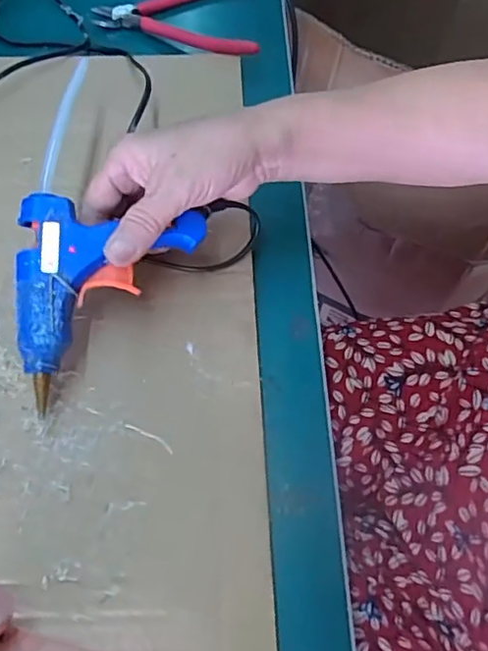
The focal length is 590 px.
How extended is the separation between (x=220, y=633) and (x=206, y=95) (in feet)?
1.234

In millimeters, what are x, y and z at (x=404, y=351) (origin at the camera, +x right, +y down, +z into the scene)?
(130, 18, 494)

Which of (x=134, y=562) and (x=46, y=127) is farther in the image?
(x=46, y=127)

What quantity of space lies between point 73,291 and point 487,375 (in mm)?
314

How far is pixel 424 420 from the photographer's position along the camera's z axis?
0.474m

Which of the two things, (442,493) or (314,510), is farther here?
(442,493)

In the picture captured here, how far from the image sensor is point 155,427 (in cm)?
34.5

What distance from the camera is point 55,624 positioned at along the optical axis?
0.992 feet

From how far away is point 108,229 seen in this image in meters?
0.335

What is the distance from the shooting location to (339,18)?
100.4cm

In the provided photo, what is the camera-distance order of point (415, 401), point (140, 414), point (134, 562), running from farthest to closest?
point (415, 401) → point (140, 414) → point (134, 562)

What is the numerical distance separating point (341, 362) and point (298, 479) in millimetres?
172

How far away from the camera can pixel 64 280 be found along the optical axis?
32.6cm

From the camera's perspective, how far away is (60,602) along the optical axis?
30.8 centimetres

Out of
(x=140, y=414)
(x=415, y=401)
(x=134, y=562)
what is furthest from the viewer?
(x=415, y=401)

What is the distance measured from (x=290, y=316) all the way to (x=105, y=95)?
0.249m

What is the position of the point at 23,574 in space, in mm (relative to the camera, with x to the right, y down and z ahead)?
(-113, 125, 311)

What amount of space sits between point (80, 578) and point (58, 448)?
6.7 centimetres

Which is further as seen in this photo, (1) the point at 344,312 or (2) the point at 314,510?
(1) the point at 344,312

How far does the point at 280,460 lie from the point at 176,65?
334 millimetres

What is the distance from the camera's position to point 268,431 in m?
0.348

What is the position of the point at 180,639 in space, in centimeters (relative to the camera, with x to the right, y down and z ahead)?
(-3.2, 15.0, 30.4)

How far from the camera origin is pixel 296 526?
1.107ft
